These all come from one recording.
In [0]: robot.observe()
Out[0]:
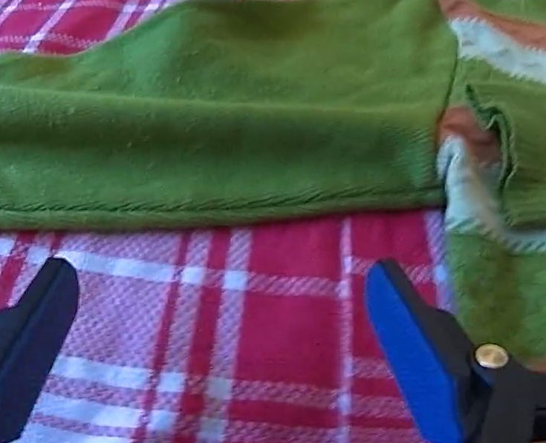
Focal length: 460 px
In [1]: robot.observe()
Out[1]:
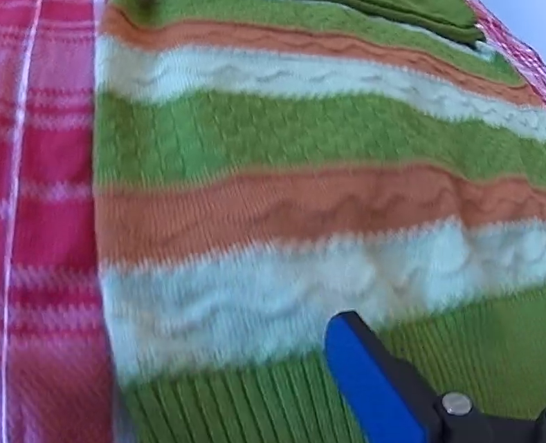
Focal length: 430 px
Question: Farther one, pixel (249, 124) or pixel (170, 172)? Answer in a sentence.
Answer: Pixel (249, 124) is more distant.

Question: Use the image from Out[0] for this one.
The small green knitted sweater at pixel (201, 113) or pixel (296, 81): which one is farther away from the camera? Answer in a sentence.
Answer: Pixel (296, 81) is further.

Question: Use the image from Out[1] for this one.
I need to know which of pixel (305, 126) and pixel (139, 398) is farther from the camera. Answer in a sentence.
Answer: Pixel (305, 126), it's more distant.

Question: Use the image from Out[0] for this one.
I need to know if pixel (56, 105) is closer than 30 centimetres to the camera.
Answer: Yes.

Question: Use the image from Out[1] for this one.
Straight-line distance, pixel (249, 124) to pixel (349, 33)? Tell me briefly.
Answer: Straight line: 14 centimetres.

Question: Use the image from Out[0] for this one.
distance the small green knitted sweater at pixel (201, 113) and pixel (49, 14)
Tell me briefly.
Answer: Just about 14 centimetres.

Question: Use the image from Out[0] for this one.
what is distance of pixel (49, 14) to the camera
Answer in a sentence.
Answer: Pixel (49, 14) sits about 22 centimetres away.

